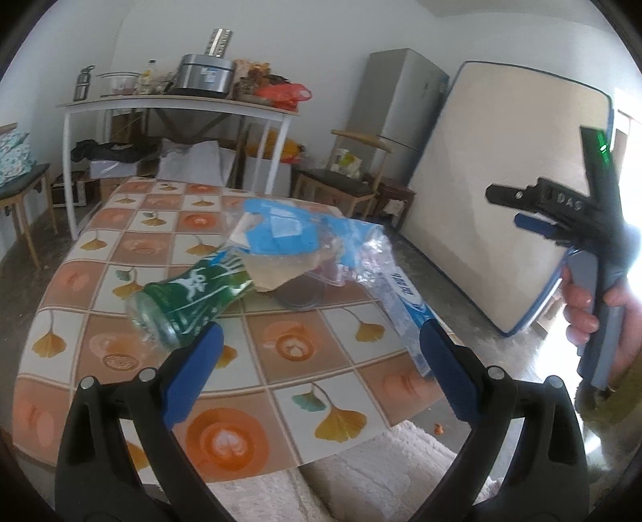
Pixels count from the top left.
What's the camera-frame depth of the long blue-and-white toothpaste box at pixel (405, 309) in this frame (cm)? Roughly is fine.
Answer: The depth is 31 cm.
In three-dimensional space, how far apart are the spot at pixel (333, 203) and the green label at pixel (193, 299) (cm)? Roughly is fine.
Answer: 165 cm or so.
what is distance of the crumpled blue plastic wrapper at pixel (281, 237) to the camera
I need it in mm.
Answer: Roughly 257 mm.
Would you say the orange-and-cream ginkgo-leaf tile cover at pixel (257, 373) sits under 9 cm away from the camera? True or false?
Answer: false
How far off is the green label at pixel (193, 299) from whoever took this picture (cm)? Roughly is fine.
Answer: The camera is 19 cm from the green label at pixel (193, 299).
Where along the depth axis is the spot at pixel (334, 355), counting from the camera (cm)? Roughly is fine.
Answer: That's 26 cm.
